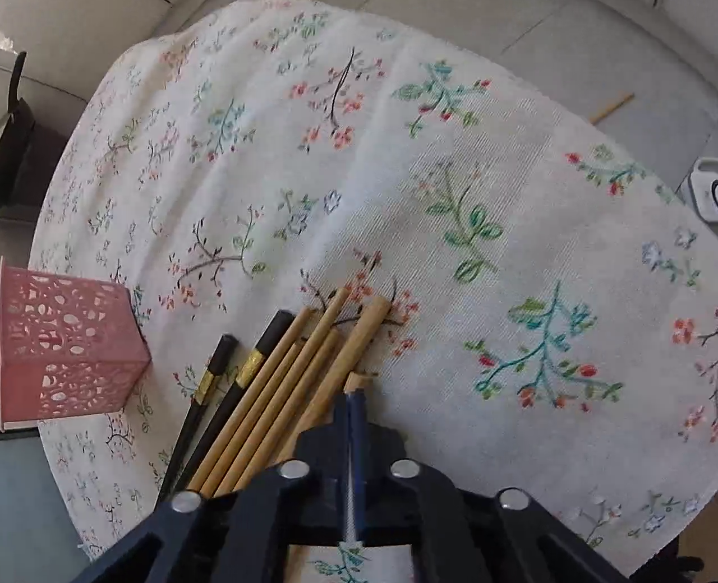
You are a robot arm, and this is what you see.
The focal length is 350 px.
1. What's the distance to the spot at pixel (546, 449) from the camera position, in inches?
~3.9 inches.
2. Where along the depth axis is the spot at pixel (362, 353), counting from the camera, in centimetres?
~12.9 centimetres.
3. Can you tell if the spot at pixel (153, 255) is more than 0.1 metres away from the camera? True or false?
True.
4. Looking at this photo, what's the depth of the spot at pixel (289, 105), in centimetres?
~15.9 centimetres.
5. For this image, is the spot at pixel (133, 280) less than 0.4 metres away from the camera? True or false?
True.
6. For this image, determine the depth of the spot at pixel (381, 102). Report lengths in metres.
~0.137 metres.
